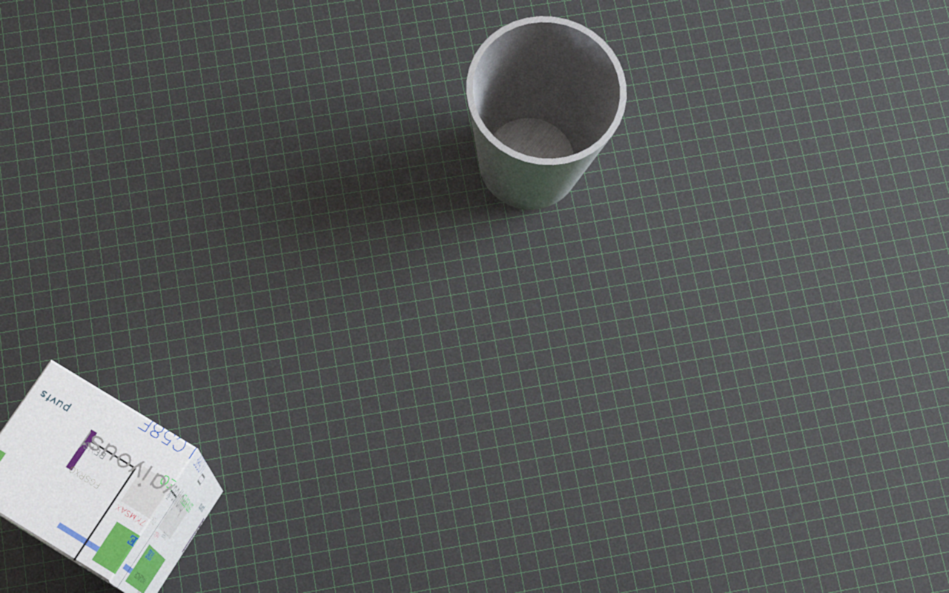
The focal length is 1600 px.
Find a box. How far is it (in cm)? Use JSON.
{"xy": [101, 482], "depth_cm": 68.6}
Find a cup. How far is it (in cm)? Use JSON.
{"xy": [542, 107], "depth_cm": 85.2}
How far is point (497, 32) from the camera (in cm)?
77.4
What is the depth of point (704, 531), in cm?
81.0
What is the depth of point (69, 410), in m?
0.694
